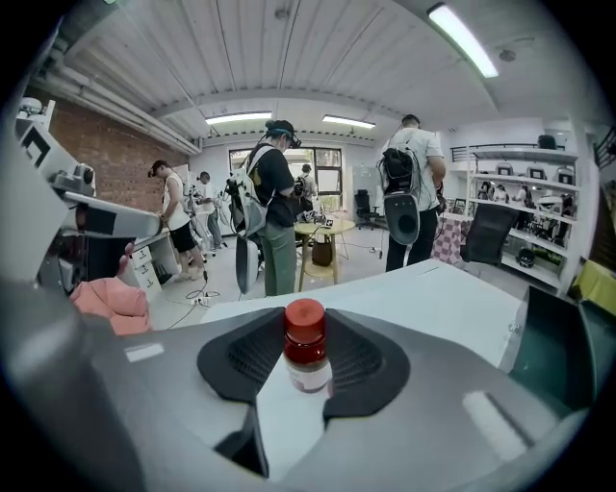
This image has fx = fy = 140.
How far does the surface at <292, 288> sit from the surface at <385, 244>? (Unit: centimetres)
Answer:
237.7 centimetres
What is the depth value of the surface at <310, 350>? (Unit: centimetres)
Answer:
9.6 centimetres
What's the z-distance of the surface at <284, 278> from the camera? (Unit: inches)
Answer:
44.4 inches
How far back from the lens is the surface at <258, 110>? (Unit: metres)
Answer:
2.382 metres
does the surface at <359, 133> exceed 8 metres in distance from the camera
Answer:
No
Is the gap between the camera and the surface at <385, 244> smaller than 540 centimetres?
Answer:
Yes
